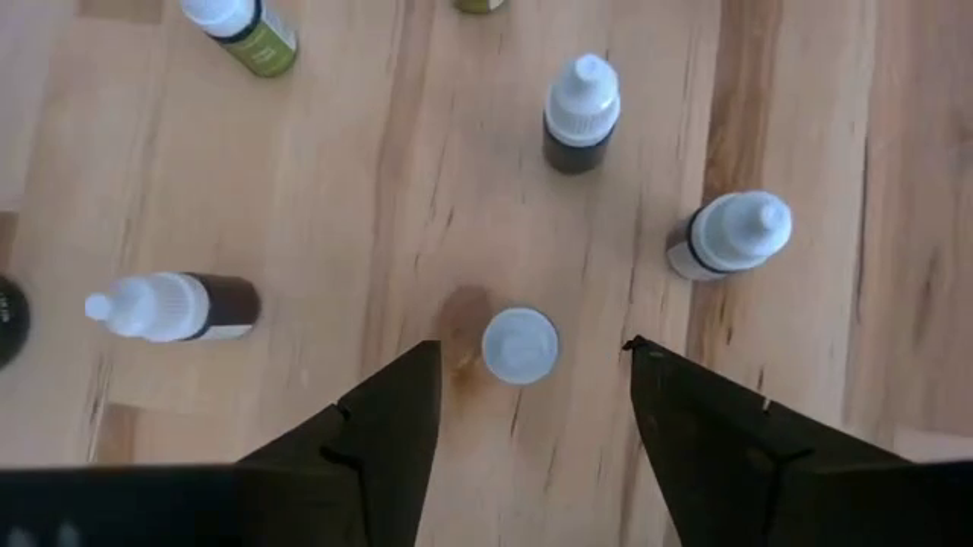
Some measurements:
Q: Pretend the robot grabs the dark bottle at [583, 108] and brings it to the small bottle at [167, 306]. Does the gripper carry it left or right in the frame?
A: left
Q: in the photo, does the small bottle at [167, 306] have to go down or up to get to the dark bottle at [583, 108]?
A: up
